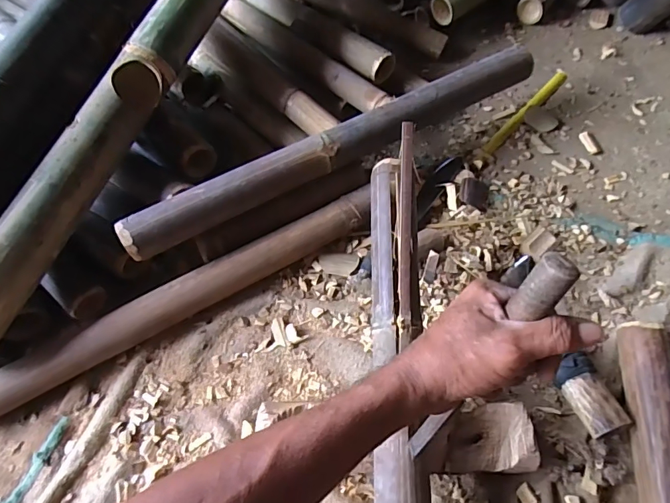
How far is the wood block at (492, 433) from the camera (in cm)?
50.0
